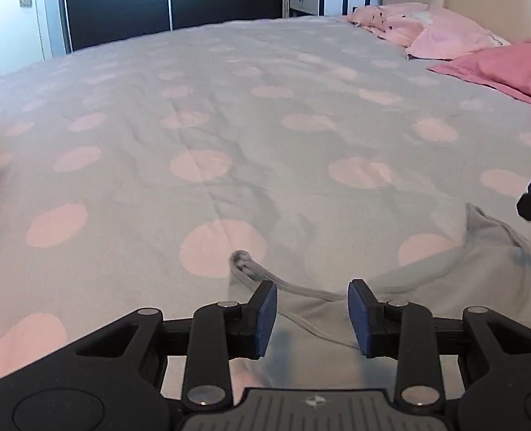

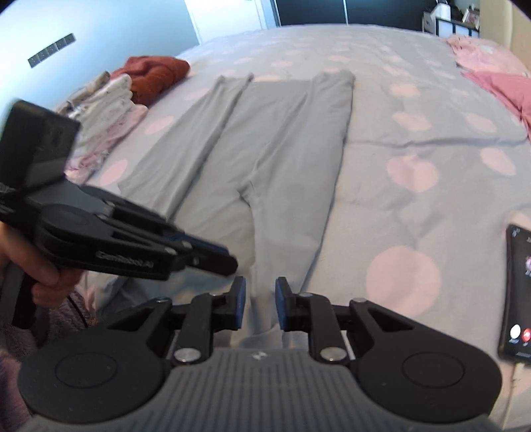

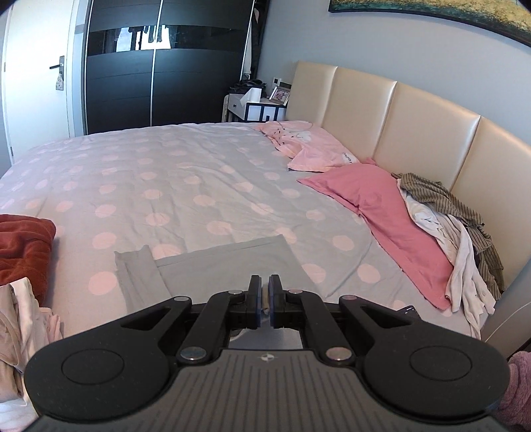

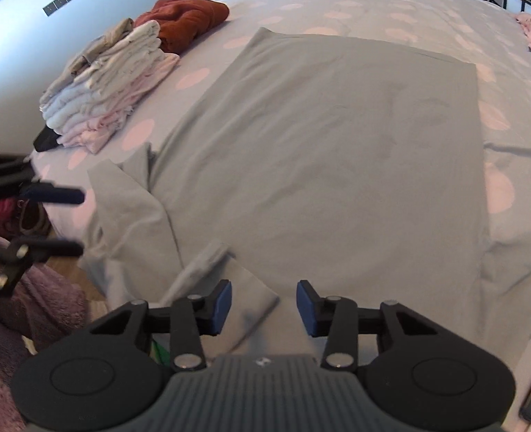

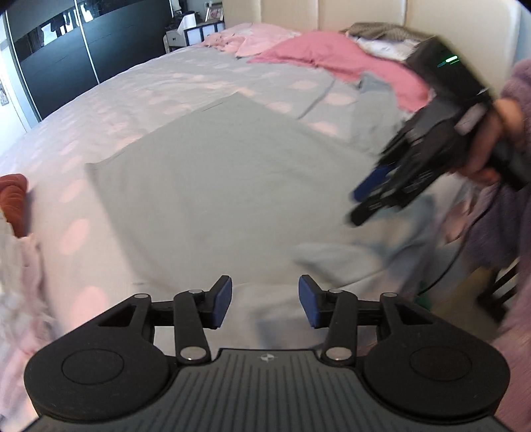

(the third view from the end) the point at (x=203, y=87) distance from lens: 87 in
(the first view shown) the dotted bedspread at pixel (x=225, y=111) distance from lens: 22 in
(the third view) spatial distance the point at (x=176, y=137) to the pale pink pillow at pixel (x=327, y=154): 33 in
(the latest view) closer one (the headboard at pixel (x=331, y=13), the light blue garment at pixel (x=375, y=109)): The light blue garment
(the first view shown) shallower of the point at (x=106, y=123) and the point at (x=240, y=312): The point at (x=240, y=312)
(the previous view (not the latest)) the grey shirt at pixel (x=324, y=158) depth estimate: 10 in
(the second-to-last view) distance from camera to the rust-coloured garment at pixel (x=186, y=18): 19 in
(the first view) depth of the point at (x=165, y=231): 13 in
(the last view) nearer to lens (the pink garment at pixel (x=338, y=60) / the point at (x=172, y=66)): The pink garment at pixel (x=338, y=60)
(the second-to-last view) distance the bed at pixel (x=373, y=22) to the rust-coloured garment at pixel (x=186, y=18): 18 in
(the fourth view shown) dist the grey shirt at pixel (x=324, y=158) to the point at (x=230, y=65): 12 in
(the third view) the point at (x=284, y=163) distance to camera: 46 in
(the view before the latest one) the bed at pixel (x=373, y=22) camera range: 17 in
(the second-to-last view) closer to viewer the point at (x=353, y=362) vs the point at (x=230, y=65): The point at (x=353, y=362)
